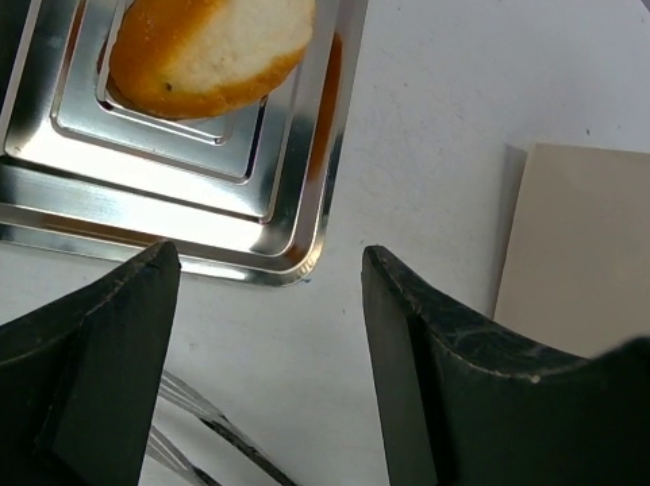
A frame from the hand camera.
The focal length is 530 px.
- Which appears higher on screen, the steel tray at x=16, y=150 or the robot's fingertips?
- The steel tray at x=16, y=150 is higher in the photo.
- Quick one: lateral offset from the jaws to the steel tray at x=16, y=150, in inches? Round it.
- From here, 6 in to the left.
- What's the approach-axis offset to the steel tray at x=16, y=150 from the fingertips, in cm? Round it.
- About 12 cm along the axis.
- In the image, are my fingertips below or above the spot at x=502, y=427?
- In the image, the fingertips are above the spot at x=502, y=427.
